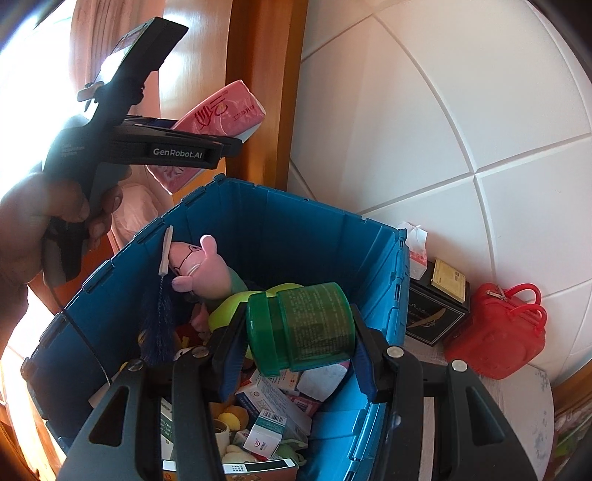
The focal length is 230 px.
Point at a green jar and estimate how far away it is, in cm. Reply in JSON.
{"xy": [303, 328], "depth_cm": 9.5}
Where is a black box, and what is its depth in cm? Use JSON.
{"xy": [428, 301], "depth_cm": 45.0}
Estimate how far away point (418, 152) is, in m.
0.415
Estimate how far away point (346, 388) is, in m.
0.250
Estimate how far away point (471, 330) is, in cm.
39.2
